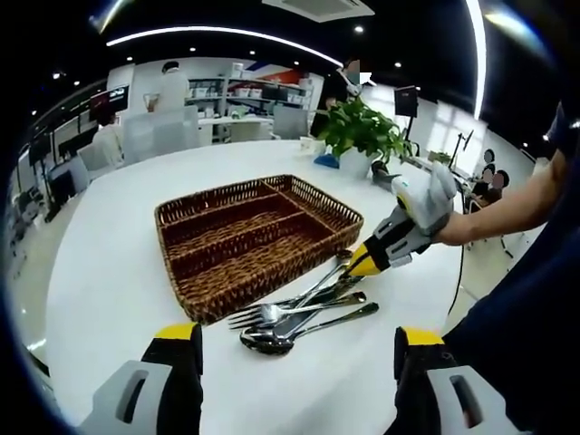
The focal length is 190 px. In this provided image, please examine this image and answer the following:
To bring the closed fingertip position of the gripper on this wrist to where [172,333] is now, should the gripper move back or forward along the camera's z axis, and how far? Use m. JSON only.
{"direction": "back", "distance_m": 0.049}

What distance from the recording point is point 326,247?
11.95 inches

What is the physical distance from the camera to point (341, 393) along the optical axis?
155 millimetres

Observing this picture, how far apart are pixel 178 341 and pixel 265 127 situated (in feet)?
10.319

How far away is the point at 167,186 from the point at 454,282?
81.8 centimetres

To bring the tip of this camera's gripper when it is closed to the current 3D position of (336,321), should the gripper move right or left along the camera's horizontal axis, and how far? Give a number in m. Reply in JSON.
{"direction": "right", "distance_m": 0.051}

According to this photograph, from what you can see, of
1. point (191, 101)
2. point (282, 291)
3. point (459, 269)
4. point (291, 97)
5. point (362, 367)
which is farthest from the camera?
point (291, 97)

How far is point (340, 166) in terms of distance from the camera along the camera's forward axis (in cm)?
79.6

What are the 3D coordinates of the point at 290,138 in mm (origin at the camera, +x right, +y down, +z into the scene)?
(-121, -1156, 2095)

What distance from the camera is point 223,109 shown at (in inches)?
137.94

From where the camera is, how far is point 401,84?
3.414 m

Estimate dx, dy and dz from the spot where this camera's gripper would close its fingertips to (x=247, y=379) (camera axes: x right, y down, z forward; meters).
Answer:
(-0.053, 0.103, 0.031)

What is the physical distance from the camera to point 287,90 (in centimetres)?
393.7

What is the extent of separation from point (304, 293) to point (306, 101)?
563.2 cm

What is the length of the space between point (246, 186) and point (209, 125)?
275.1 cm

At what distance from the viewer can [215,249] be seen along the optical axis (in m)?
0.256

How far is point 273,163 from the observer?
72.6cm

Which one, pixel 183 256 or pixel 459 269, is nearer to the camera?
pixel 183 256

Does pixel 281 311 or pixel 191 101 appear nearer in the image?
pixel 281 311

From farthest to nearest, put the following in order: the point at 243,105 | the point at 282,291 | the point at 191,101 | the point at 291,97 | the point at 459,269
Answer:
1. the point at 291,97
2. the point at 243,105
3. the point at 191,101
4. the point at 459,269
5. the point at 282,291

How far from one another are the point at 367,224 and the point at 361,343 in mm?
313

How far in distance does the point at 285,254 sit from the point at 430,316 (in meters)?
0.279

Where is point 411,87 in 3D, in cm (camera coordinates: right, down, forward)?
(109.5, -144.5, 121.8)

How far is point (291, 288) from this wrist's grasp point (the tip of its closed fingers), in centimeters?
14.8

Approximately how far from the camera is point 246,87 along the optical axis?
11.496 feet

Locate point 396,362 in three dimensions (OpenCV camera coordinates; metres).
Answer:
(0.052, 0.069, 0.077)

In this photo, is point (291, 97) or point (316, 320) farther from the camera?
point (291, 97)
